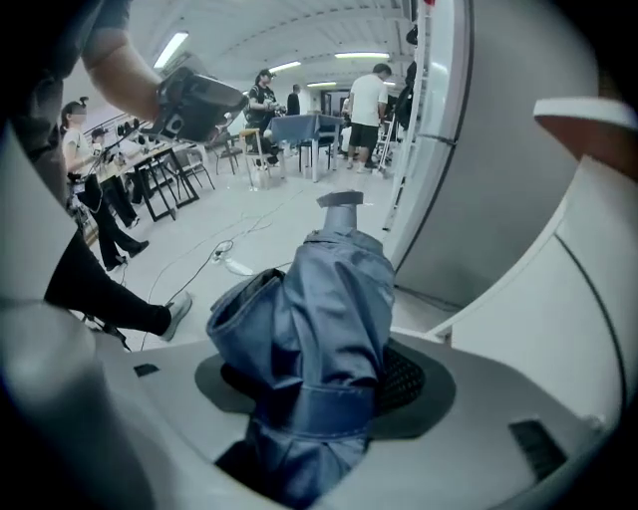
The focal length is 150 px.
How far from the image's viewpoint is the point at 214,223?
3.814ft

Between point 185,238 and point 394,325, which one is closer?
point 394,325

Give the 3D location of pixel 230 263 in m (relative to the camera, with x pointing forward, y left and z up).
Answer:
(0.839, 0.536, -0.053)

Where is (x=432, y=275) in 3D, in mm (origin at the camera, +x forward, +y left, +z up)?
(573, -499, -92)

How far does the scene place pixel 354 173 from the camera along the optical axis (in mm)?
2134

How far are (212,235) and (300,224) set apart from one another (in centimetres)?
70.6

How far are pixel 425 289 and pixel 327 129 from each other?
7.103 feet

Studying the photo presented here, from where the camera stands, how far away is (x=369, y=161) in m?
2.127

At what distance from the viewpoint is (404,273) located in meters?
0.634

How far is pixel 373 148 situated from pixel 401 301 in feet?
7.145

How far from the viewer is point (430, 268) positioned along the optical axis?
55.5 centimetres

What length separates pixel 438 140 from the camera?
0.281 m

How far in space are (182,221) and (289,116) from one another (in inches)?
62.50

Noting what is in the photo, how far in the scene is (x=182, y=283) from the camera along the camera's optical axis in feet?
2.335

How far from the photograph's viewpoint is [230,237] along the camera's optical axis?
1020mm

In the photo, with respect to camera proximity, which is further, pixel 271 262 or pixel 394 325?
pixel 271 262

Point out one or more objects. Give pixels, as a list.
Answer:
- umbrella (328, 290)

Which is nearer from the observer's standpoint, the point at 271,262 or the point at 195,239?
the point at 271,262
